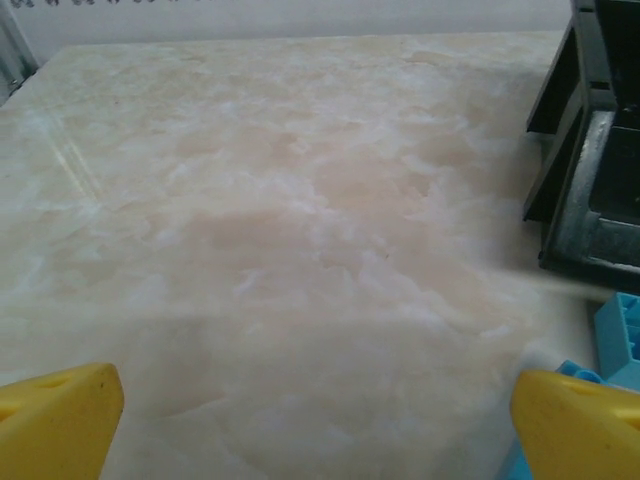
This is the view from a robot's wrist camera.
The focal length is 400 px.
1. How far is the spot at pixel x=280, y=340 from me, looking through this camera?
17.6 cm
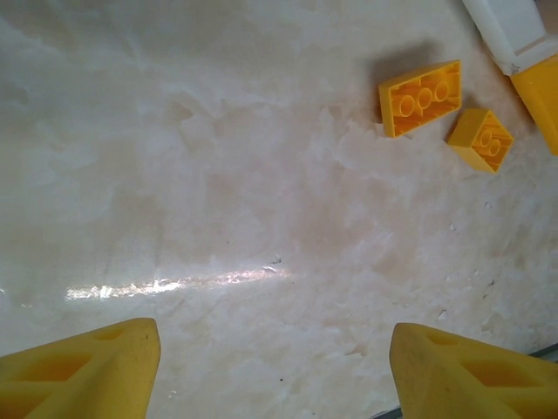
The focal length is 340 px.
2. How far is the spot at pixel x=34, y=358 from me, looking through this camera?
6.9 cm
